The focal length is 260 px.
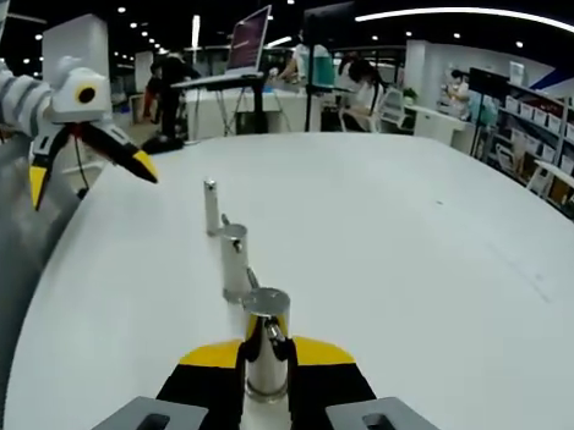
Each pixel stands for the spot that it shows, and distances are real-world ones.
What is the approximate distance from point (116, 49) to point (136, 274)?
6.004 metres

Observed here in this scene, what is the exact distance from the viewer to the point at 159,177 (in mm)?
421

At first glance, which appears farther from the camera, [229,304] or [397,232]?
[397,232]

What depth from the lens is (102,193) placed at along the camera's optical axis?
36.4cm

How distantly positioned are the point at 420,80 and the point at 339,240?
589.8 cm

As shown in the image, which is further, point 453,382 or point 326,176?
point 326,176

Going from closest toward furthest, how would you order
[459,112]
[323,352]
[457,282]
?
[323,352] < [457,282] < [459,112]

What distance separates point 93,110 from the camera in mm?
238

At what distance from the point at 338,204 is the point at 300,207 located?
5.7 cm

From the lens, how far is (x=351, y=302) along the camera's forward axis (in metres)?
0.209

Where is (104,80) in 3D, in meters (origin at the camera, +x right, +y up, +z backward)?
(-0.213, 0.168, -0.223)

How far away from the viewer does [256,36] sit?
68.7 cm

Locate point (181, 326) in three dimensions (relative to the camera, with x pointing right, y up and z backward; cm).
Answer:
(-7.9, -8.6, -17.3)

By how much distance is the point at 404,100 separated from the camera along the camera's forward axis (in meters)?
3.377

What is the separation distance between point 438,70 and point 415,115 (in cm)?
252.6

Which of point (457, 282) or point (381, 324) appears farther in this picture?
point (457, 282)

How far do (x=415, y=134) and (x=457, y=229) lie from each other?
3280 mm

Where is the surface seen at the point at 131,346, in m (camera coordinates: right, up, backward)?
(-0.113, -0.097, -0.148)

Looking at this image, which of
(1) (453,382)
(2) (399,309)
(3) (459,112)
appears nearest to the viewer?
(1) (453,382)

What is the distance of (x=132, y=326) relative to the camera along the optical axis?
16.4 centimetres

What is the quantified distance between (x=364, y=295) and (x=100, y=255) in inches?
10.83

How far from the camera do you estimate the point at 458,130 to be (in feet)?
9.276

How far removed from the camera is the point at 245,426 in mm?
113
